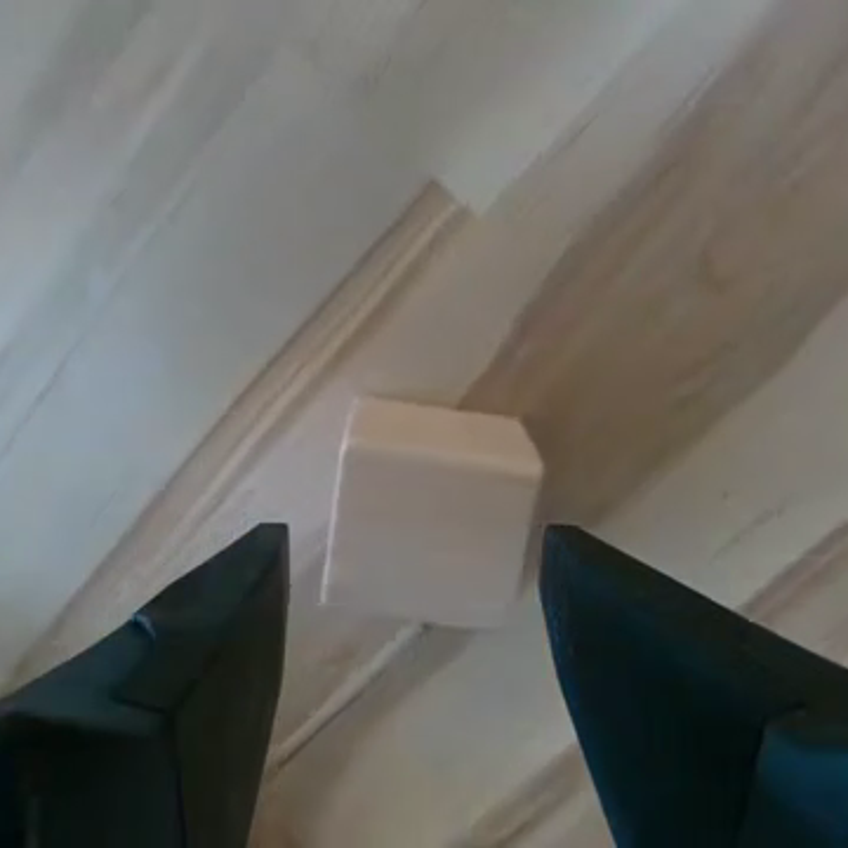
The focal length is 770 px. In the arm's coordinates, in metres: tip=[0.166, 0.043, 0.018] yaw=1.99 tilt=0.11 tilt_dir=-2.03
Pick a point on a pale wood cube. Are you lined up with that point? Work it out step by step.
Pale wood cube: at (439, 467)
Going straight down, the gripper lands at: (428, 535)
Error right in the picture ≈ 0.001 m
Error up in the picture ≈ 0.012 m
Picture right, in the arm's axes = (cos(yaw), sin(yaw)) = (cos(1.99), sin(1.99)) = (-0.407, 0.913)
Picture up, in the arm's axes = (-sin(yaw), cos(yaw)) = (-0.913, -0.407)
Move = error right × picture right + error up × picture up = 0.001 × (-0.407, 0.913) + 0.012 × (-0.913, -0.407) = (-0.011, -0.004) m
New position = tip + move = (0.166, 0.043) + (-0.011, -0.004) = (0.155, 0.039) m
Distance to move = √((-0.011)² + (-0.004)²) = 0.012 m
Lined up (within 0.02 m)? 0.012 < 0.02, so yes
